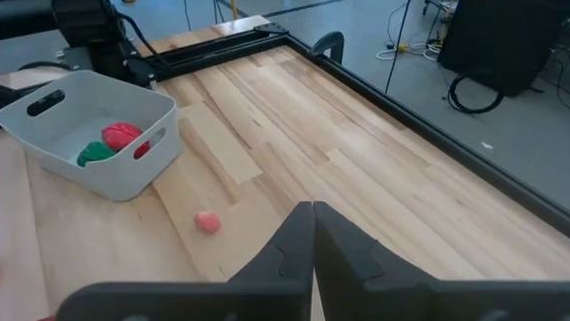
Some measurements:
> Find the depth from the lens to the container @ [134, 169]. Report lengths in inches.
Approximately 15.3 inches
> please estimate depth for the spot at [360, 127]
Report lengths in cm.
Approximately 52.7 centimetres
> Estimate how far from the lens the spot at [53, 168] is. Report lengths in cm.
Approximately 41.9 centimetres
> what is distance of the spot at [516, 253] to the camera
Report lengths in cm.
Approximately 37.3 centimetres
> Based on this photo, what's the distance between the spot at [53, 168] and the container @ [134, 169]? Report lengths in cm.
Approximately 12.5 centimetres
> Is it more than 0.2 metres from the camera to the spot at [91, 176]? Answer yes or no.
Yes
